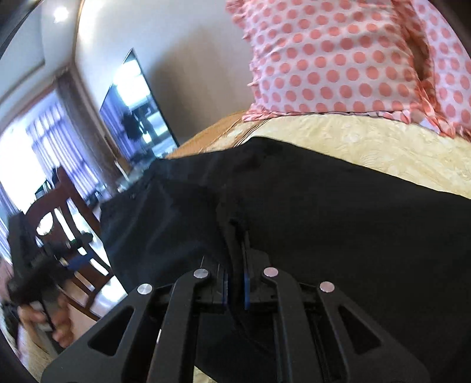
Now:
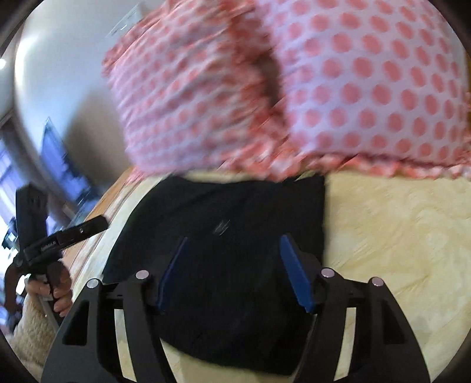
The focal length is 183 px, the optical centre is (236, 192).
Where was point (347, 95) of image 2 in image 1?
out of view
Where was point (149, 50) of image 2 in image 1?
out of view
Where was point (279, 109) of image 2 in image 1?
[430, 84]
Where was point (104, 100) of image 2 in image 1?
[219, 35]
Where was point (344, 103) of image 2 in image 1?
out of view
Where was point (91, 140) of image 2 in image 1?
[184, 81]
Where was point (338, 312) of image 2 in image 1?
on the gripper
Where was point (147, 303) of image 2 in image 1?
on the gripper
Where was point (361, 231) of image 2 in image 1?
out of view
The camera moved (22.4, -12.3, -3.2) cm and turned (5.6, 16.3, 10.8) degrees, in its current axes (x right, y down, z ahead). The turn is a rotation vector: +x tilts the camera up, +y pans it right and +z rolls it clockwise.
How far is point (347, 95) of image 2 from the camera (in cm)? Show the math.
In image 1: out of view, so can't triangulate
Depth ≈ 18.6 cm
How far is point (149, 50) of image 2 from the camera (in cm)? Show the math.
In image 1: out of view, so can't triangulate
Depth ≈ 28.2 cm
